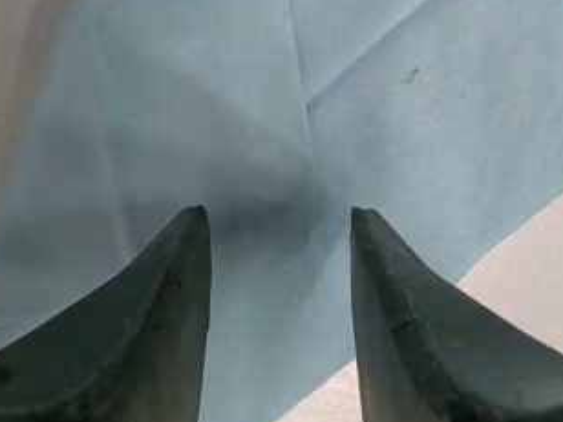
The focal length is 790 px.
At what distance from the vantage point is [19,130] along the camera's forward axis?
149 mm

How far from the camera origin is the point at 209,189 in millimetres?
157

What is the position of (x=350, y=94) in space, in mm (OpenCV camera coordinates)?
(13, -23, 153)

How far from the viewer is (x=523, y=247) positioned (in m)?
0.168

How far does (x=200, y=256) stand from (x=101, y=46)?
0.153 ft

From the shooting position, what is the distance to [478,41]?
0.498 feet

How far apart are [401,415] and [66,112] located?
9.2cm

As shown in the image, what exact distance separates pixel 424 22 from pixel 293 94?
0.029 meters

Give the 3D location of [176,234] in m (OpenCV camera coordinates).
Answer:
(-0.017, 0.004, 0.127)

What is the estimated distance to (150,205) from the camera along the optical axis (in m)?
0.156

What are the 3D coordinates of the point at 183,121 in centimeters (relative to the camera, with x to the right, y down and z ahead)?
(-1.9, -1.7, 15.2)

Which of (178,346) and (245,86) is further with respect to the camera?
(245,86)

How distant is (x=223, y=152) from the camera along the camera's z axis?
0.506 feet

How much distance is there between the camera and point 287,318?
167 millimetres

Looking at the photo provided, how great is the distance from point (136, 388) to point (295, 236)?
0.086 meters

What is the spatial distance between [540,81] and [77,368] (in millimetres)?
114

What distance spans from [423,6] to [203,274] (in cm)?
6.6

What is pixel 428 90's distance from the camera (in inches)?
6.07

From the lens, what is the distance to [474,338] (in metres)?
0.086
